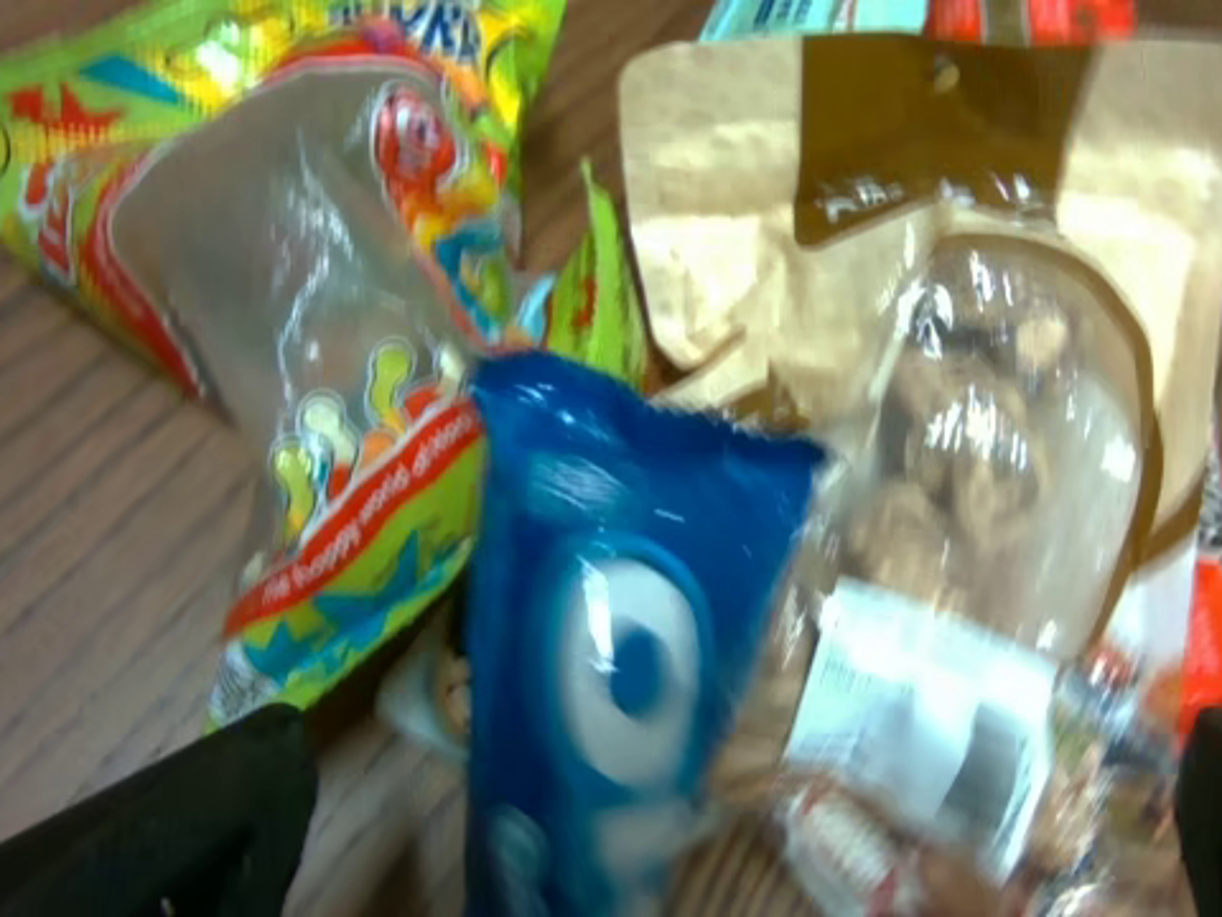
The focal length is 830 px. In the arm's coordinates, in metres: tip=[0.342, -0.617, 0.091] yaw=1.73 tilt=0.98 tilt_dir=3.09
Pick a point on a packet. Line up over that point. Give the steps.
Packet: at (642, 508)
Spot straight below the gripper: (669, 780)
Offset right in the picture ≈ -0.008 m
Offset up in the picture ≈ 0.036 m
Picture right, in the arm's axes = (cos(yaw), sin(yaw)) = (cos(1.73), sin(1.73)) = (-0.159, 0.987)
Picture up, in the arm's axes = (-sin(yaw), cos(yaw)) = (-0.987, -0.159)
Move = offset right · picture right + offset up · picture up = -0.008 · (-0.159, 0.987) + 0.036 · (-0.987, -0.159) = (-0.034, -0.014) m
Goal = tip + move = (0.342, -0.617) + (-0.034, -0.014) = (0.308, -0.631) m
Length of the move = √((-0.034)² + (-0.014)²) = 0.037 m
Lined up before the move (within 0.02 m)? 0.037 ≥ 0.02, so no
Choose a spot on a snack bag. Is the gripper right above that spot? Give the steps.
Snack bag: at (938, 271)
Spot straight below the gripper: (669, 780)
Offset right in the picture ≈ 0.060 m
Offset up in the picture ≈ 0.114 m
Picture right, in the arm's axes = (cos(yaw), sin(yaw)) = (cos(1.73), sin(1.73)) = (-0.159, 0.987)
Picture up, in the arm's axes = (-sin(yaw), cos(yaw)) = (-0.987, -0.159)
Move = offset right · picture right + offset up · picture up = 0.060 · (-0.159, 0.987) + 0.114 · (-0.987, -0.159) = (-0.122, 0.041) m
Goal = tip + move = (0.342, -0.617) + (-0.122, 0.041) = (0.220, -0.576) m
Length of the move = √((-0.122)² + 0.041²) = 0.129 m
Lined up (within 0.02 m)? 0.129 ≥ 0.02, so no
